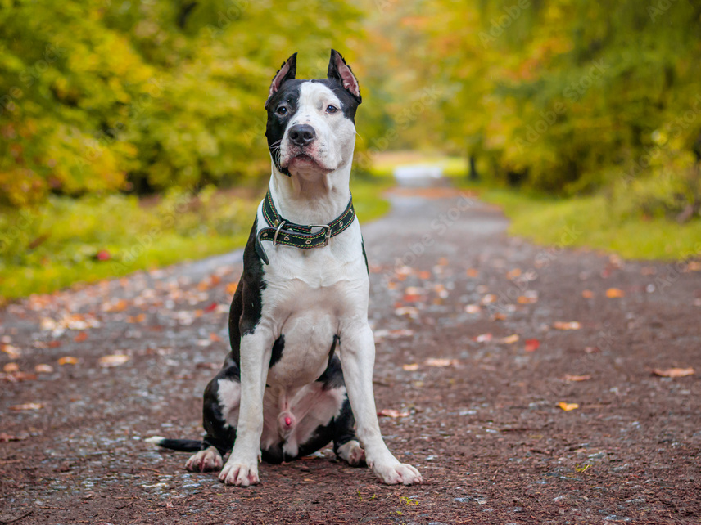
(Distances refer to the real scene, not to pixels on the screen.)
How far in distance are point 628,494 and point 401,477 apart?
3.10ft

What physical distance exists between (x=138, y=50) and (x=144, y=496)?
52.4 ft

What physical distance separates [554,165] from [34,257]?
56.6 ft

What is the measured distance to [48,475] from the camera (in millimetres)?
3388

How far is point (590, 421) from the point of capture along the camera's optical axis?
162 inches

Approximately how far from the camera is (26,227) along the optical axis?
1174cm

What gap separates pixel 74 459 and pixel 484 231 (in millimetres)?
14398

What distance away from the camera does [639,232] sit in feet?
39.7

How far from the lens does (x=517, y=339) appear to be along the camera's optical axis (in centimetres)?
647

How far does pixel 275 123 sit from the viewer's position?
3133mm

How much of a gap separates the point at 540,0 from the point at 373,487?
1419 centimetres

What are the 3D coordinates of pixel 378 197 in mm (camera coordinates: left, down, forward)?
(-1207, -2788, 30339)

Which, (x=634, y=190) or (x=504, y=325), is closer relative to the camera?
(x=504, y=325)

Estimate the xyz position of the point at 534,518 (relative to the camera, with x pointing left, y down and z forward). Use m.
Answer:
(-0.71, 0.98, 2.73)

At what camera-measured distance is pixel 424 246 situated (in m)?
14.1

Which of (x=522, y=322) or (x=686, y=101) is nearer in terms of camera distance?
(x=522, y=322)

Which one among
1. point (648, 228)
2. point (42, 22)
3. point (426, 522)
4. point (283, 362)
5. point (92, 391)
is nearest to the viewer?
point (426, 522)

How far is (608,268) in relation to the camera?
33.5ft

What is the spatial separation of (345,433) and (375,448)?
360mm

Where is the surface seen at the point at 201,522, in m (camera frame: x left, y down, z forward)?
(0.57, 1.00, 2.72)

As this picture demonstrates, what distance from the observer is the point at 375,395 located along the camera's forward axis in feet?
16.1

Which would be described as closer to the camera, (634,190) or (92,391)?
(92,391)

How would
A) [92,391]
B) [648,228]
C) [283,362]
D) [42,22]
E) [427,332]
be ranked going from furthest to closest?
[648,228], [42,22], [427,332], [92,391], [283,362]
